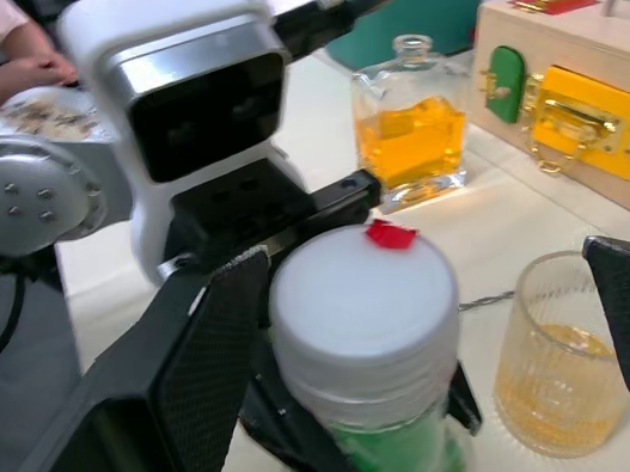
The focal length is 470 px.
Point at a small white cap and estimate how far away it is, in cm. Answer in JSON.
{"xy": [365, 320], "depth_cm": 9.9}
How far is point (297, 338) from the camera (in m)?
0.10
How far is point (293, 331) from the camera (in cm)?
10.1
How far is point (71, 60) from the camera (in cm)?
10.4
